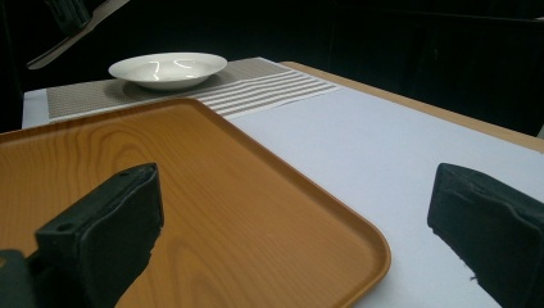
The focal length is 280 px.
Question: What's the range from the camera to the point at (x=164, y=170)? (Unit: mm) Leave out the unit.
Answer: 287

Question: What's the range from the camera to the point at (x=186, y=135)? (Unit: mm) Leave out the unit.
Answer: 349

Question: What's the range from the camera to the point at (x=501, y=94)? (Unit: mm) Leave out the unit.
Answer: 1017

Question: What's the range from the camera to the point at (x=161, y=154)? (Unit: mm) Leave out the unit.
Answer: 312

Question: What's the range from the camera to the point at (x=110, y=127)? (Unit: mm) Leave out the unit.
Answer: 364

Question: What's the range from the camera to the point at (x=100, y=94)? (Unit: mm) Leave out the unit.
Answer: 480

